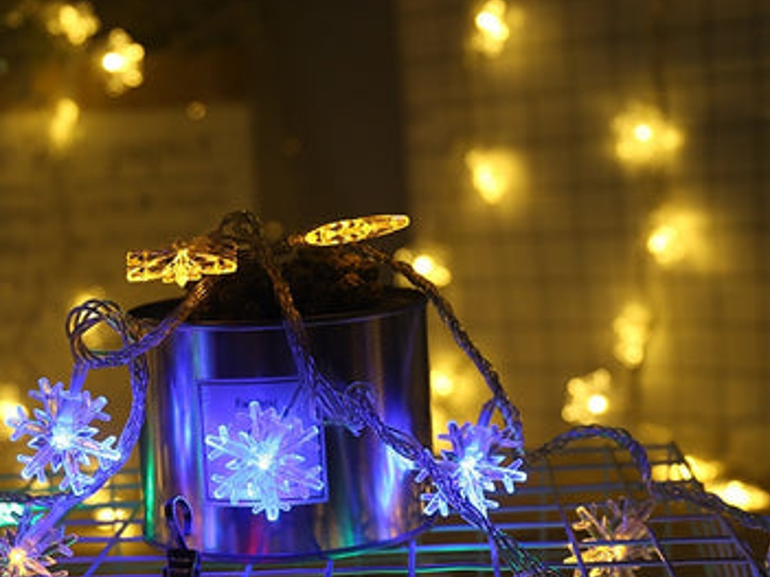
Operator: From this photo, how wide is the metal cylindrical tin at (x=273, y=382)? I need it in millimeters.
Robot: 99 mm
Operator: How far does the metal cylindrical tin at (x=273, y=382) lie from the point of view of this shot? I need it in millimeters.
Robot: 879 mm
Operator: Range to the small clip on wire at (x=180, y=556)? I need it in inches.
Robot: 33.1 in
